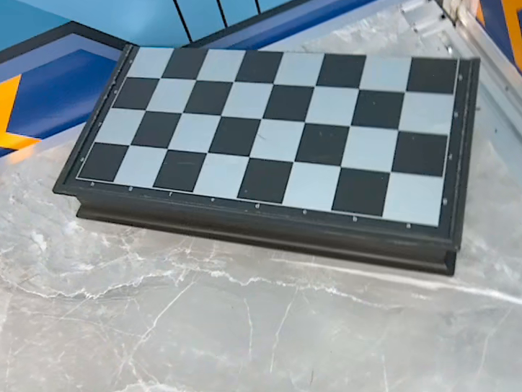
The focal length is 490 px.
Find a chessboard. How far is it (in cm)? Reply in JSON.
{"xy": [264, 147], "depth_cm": 37.3}
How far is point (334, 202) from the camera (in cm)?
34.0
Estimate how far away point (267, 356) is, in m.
0.340
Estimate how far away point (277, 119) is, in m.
0.383
